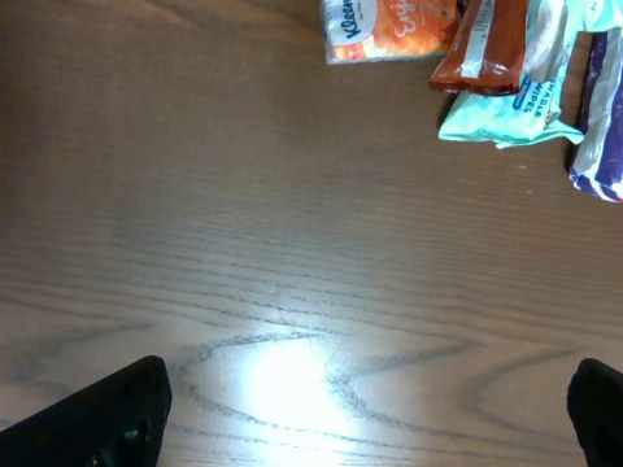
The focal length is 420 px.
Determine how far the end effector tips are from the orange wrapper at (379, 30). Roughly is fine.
19 cm
